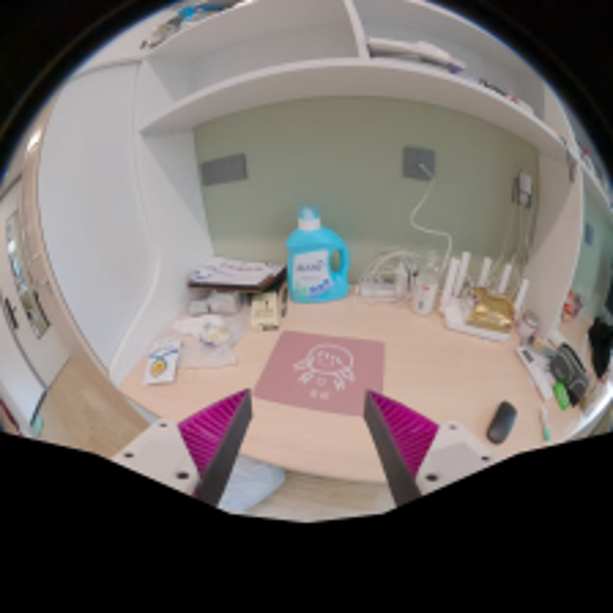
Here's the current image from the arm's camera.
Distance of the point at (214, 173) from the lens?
About 26.4 in.
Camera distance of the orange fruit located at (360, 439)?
I can't find the orange fruit in this picture.
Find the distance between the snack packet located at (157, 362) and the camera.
About 20.3 in.
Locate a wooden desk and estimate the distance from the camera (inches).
(439, 384), 17.5 in
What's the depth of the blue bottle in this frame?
About 25.0 in.
